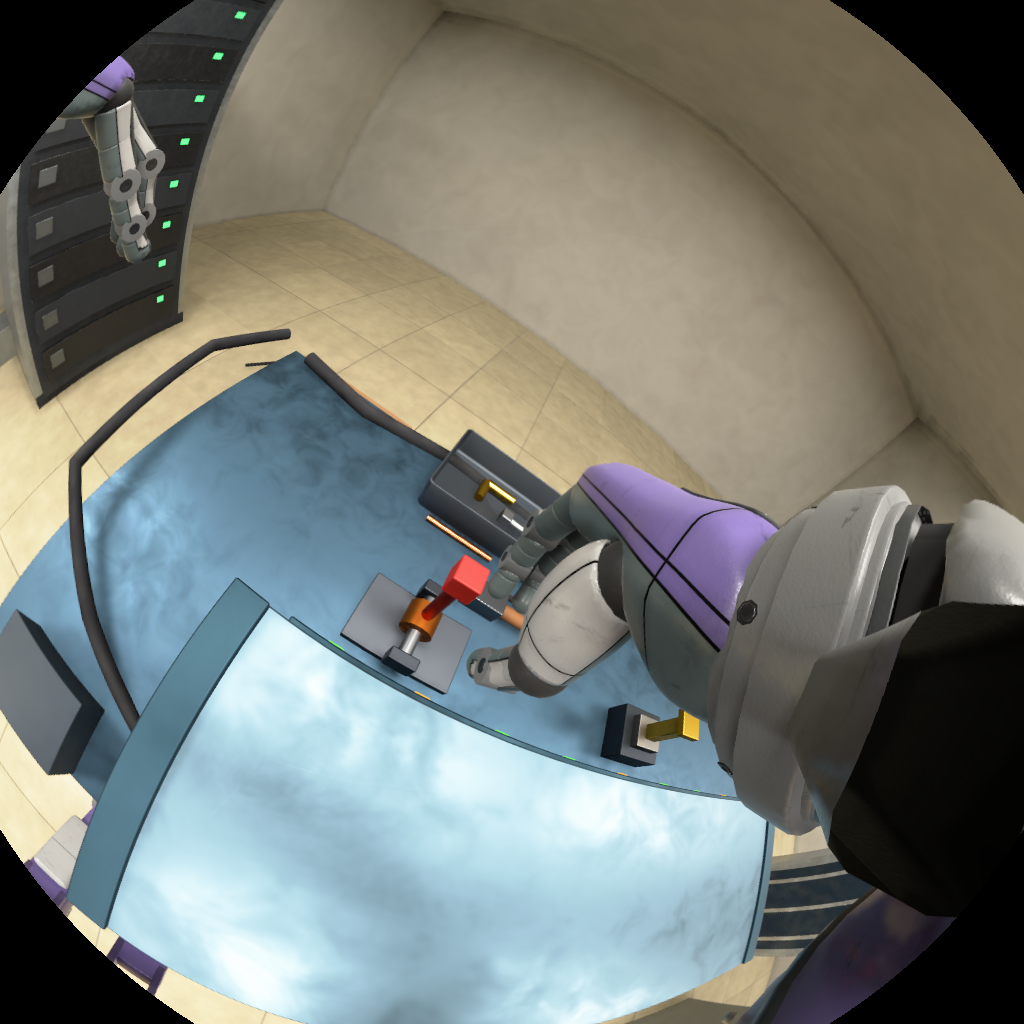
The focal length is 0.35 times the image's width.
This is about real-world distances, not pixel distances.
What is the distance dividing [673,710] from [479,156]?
15.636ft

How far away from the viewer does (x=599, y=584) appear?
0.288 feet

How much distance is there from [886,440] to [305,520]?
6.170 meters

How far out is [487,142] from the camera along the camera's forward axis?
2.459m

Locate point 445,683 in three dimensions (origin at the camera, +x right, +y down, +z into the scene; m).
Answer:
(-0.083, 0.214, 0.413)

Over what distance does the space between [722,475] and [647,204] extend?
350.6 centimetres

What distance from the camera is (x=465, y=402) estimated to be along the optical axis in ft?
7.723

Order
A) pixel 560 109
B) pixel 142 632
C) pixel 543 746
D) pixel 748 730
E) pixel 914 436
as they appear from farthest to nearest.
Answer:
pixel 914 436, pixel 560 109, pixel 543 746, pixel 142 632, pixel 748 730

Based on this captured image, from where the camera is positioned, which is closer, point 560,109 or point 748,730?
point 748,730

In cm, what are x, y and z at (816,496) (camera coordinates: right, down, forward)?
(445.2, -22.7, 399.8)

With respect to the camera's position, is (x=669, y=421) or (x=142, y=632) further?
(x=669, y=421)

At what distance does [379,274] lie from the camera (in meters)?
2.832

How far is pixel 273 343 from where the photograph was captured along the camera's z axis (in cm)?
167.3

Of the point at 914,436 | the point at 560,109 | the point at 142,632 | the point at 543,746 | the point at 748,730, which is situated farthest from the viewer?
the point at 914,436

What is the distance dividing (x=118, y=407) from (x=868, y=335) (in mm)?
6481

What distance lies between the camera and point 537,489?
691 millimetres

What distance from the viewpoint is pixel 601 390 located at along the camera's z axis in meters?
4.019

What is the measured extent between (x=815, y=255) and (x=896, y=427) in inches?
104.86

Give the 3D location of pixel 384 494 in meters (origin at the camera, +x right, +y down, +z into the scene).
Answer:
(-0.197, -0.027, 0.537)

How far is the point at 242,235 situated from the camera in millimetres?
2062

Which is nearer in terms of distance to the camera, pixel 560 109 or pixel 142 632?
pixel 142 632

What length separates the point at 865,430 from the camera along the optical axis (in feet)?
10.285

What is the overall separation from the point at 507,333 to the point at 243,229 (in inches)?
123.13
